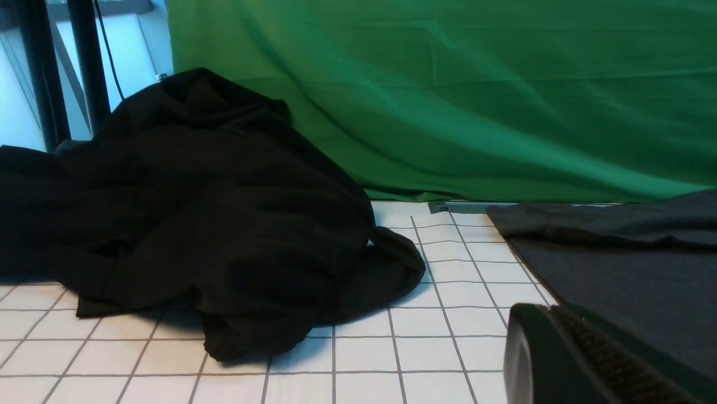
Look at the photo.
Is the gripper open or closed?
Can't tell from this view.

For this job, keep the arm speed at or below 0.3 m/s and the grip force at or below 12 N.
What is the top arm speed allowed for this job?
The top arm speed allowed is 0.3 m/s.

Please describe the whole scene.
A crumpled heap of black fabric lies on the left of a white surface marked with a dark grid. More dark fabric lies on the right, and a green cloth hangs across the back. A dark object, probably part of the gripper, pokes in at the lower right.

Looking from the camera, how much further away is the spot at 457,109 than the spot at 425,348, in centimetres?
about 23 centimetres

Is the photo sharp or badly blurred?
Fairly sharp, slightly soft.

